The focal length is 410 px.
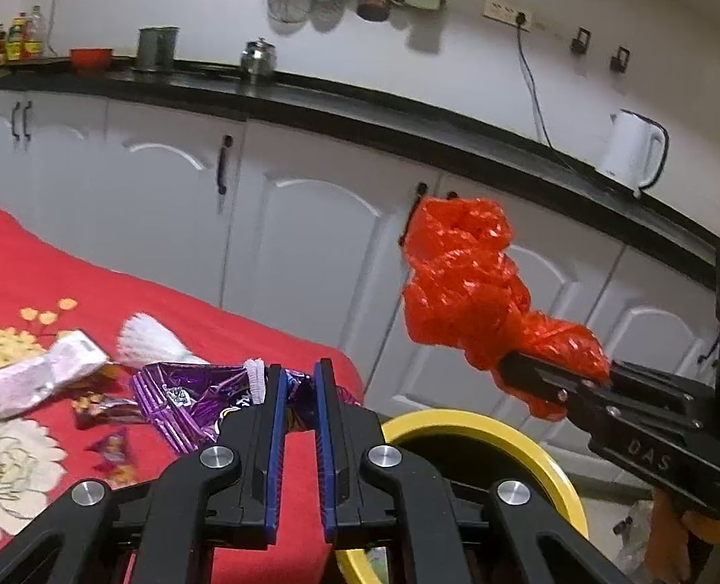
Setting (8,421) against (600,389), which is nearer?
(600,389)

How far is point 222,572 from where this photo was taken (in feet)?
0.619

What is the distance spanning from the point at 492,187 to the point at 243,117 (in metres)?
0.489

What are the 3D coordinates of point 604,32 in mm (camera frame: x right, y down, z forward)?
(789, -765, 912)

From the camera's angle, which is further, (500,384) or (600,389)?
(500,384)

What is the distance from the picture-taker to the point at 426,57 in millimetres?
1092

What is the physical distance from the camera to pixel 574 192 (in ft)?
2.128

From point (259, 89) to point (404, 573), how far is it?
0.987m

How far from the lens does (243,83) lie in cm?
99.3

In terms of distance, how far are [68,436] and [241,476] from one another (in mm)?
240

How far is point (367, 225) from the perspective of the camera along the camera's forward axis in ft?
2.572

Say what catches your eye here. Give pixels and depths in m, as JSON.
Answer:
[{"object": "shiny purple wrapper", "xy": [187, 396], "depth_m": 0.134}, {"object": "bin", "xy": [469, 422], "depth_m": 0.440}, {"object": "white tissue", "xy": [147, 341], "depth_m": 0.283}, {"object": "red flowered cloth", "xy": [13, 256], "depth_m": 0.343}, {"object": "pale wrapper", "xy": [39, 372], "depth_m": 0.231}]

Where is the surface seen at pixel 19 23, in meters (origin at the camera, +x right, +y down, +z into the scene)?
(-1.407, -1.180, 1.023)

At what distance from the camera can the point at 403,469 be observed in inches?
2.96

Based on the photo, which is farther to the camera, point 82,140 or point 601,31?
point 601,31

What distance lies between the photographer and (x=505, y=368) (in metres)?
0.200

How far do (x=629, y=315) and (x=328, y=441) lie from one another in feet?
2.835

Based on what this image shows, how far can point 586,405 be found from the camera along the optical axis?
0.157m
